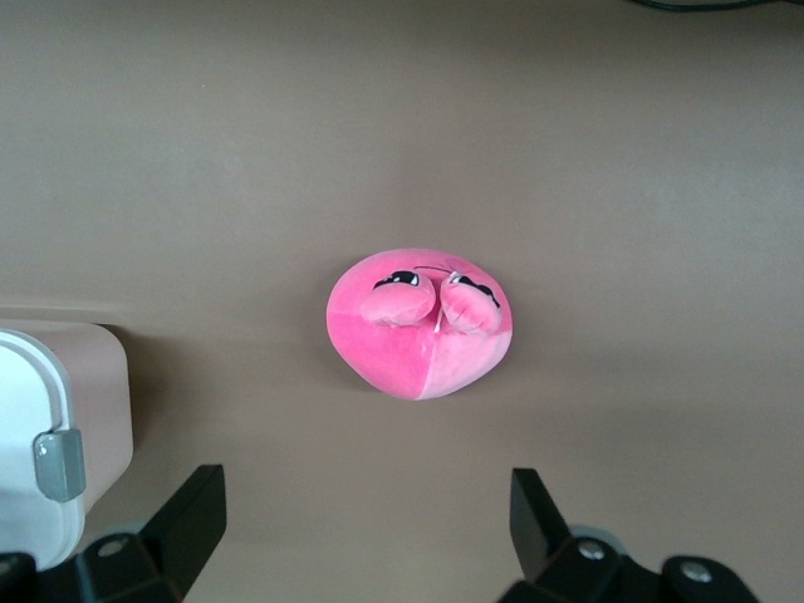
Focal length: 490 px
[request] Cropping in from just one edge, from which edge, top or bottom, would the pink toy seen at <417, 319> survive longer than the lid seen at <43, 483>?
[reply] bottom
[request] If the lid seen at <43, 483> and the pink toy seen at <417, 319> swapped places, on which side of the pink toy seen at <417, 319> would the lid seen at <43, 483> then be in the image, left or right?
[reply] right
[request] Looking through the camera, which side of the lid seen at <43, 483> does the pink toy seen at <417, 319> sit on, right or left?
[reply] right
